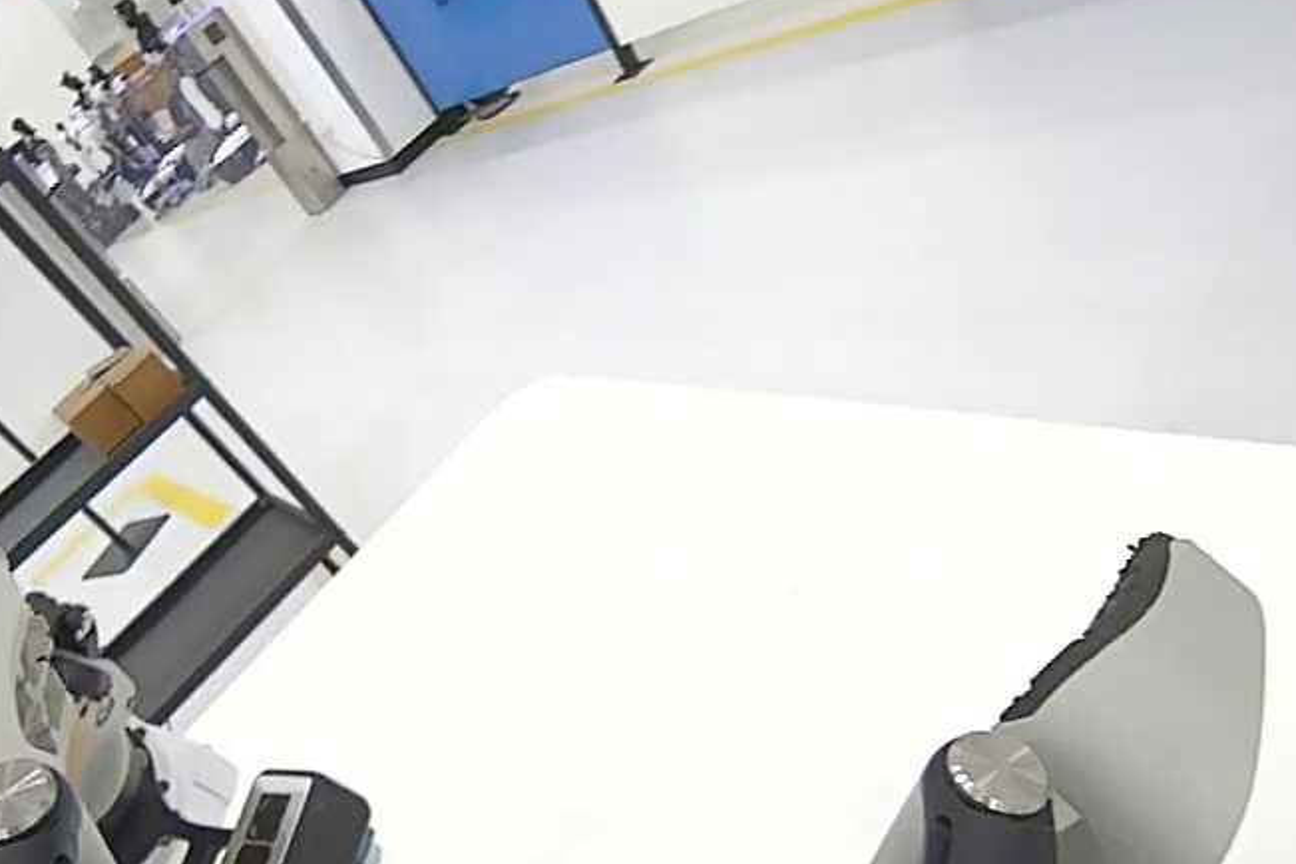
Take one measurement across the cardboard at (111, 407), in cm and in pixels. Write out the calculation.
Real size ≈ 17.4 cm
Opposite edges: (79, 436), (164, 360)
Size in pixels = sqrt((164 - 79)^2 + (436 - 360)^2) = 114 px
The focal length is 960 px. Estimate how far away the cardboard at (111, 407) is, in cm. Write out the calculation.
Depth = focal length * real size / size in pixels = 960 * 17.4 / 114 = 146.5 cm
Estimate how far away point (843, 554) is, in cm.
49.1
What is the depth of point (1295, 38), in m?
1.720
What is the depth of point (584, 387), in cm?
77.2
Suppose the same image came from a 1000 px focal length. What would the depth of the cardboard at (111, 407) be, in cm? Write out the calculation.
Depth = focal length * real size / size in pixels = 1000 * 17.4 / 114 = 152.6 cm
